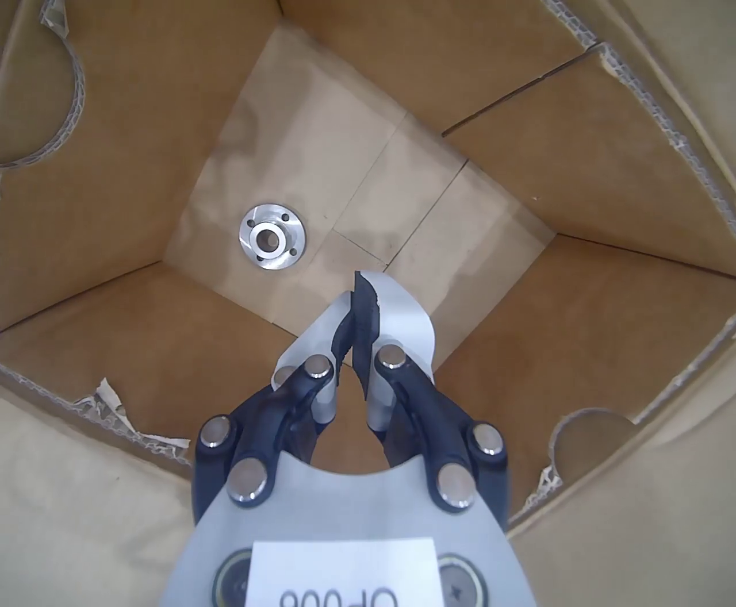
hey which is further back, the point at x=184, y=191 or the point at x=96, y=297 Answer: point at x=184, y=191
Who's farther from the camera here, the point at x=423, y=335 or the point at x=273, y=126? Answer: point at x=273, y=126
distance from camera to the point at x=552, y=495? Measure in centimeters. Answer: 14.5
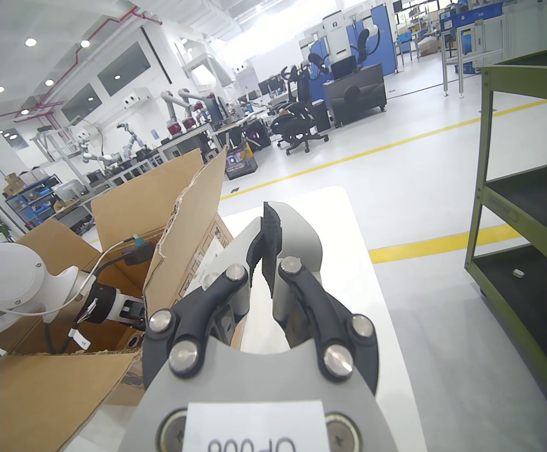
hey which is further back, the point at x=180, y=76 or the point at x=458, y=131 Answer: point at x=180, y=76
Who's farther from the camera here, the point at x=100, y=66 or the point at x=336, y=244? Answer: point at x=100, y=66
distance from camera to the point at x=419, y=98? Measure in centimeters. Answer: 267.0
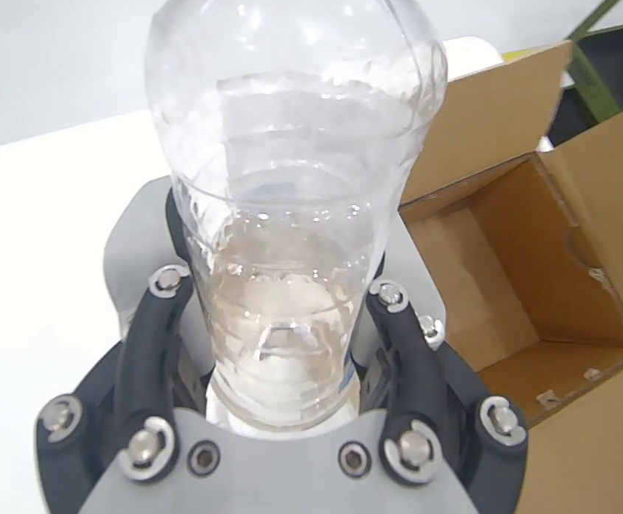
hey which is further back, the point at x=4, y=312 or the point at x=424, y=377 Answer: point at x=4, y=312
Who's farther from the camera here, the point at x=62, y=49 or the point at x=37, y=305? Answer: point at x=62, y=49
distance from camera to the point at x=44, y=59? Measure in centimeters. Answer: 110.7
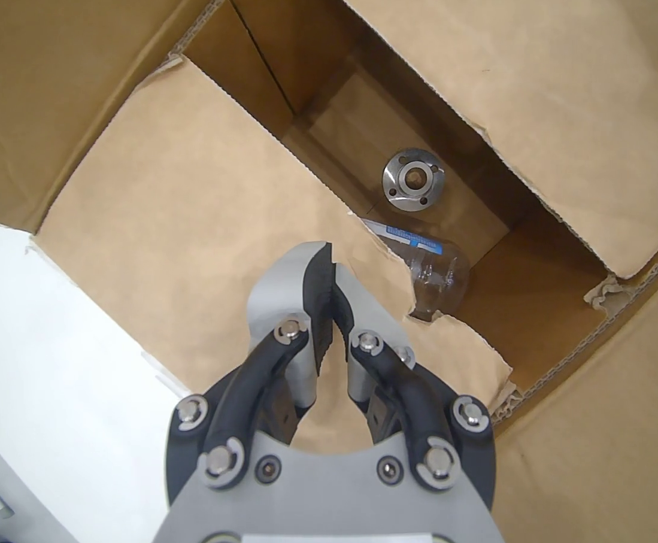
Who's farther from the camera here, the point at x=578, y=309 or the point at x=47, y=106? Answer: point at x=578, y=309
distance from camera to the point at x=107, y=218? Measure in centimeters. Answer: 13.2
